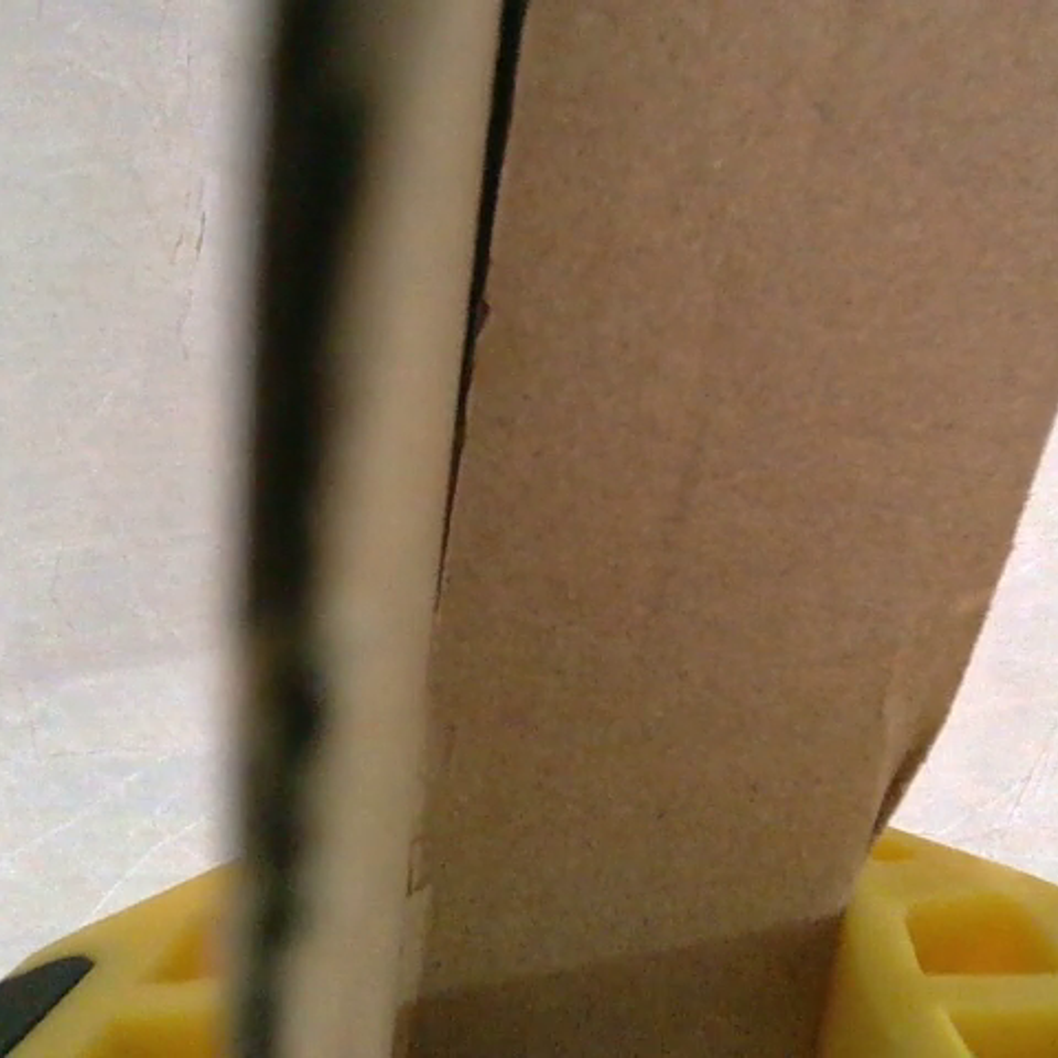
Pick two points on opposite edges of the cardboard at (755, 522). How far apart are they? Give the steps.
Real span ≈ 3.9 cm
Edges: (460, 478), (1003, 559)
Span in the image = √((1003 - 460)² + (559 - 478)²) = 549 px
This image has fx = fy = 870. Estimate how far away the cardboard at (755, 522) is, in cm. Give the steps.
Depth = focal length · real span / span in the image = 870 · 3.9 / 549 = 6.2 cm
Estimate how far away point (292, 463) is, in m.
0.200
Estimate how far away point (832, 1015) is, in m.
0.067
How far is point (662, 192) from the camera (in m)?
0.055
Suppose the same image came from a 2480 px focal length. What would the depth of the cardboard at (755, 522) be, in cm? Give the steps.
Depth = focal length · real span / span in the image = 2480 · 3.9 / 549 = 17.6 cm
